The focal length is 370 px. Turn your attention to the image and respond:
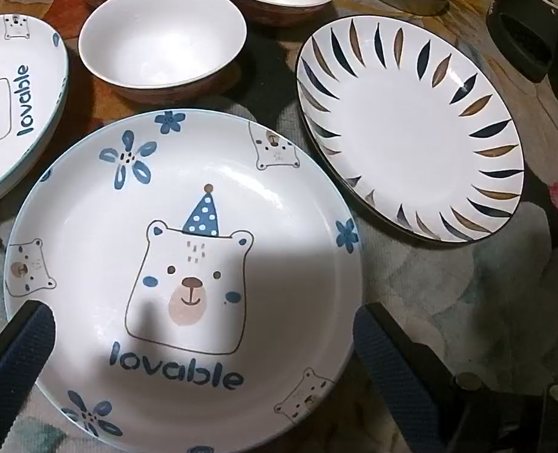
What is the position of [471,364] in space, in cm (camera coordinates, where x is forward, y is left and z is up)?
(22.3, -13.8, -9.6)

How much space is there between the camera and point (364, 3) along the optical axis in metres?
0.329

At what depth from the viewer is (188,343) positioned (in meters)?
0.187

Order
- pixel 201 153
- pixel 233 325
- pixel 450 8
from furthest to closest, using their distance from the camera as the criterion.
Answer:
pixel 450 8 → pixel 201 153 → pixel 233 325

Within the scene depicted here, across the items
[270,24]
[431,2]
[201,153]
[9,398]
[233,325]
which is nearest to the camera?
[9,398]

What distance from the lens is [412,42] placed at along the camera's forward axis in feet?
0.947

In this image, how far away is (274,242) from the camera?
8.41 inches

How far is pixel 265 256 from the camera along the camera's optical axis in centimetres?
21.0

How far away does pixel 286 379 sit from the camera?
0.183 m

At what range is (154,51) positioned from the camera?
0.770 feet

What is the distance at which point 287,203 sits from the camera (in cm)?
21.7

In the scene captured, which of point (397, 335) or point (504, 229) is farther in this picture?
point (504, 229)

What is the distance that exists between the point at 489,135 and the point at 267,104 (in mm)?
193

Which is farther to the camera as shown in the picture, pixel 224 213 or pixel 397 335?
pixel 224 213

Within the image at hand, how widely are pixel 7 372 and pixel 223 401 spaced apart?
5.05 inches

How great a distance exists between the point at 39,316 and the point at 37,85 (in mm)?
213

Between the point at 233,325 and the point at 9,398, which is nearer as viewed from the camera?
the point at 9,398

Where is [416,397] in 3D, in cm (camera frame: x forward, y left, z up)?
(7.7, -3.4, -4.0)

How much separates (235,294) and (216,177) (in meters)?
0.070

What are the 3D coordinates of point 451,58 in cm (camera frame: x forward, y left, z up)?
(28.7, -16.2, 14.4)

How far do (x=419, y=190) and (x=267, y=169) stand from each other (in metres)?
0.115

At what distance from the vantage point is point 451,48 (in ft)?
0.930

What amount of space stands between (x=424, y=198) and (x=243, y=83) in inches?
6.12
